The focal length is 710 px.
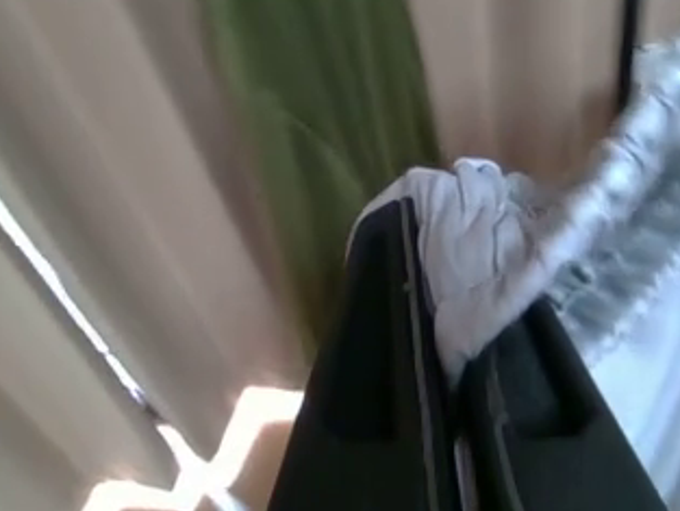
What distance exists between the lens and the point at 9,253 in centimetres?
68.0

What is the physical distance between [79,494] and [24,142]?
50.1 cm

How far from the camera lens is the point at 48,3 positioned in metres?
0.577

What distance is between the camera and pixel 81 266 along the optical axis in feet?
2.387

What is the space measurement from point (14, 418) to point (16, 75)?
39.6 cm

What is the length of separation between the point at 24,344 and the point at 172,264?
6.69 inches

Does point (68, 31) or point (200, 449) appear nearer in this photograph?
point (68, 31)

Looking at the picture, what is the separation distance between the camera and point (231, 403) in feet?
3.143

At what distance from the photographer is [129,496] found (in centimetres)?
96.1

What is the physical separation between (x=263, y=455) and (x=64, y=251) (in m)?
0.456

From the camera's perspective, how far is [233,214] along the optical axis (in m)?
0.797

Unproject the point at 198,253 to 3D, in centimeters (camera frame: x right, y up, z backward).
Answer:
(-15.7, 0.2, -80.1)

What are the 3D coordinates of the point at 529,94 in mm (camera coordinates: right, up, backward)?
(255, 217, -940)

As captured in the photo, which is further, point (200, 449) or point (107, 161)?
point (200, 449)

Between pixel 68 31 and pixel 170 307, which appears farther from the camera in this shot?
pixel 170 307

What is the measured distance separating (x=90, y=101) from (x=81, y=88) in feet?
0.047

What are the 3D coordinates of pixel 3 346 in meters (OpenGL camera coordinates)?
(-0.340, -0.093, -0.730)

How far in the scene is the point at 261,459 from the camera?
1.013 meters

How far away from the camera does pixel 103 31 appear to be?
61.6 centimetres

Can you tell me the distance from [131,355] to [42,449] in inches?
6.10

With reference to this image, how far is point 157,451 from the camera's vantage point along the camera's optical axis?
92.9 cm
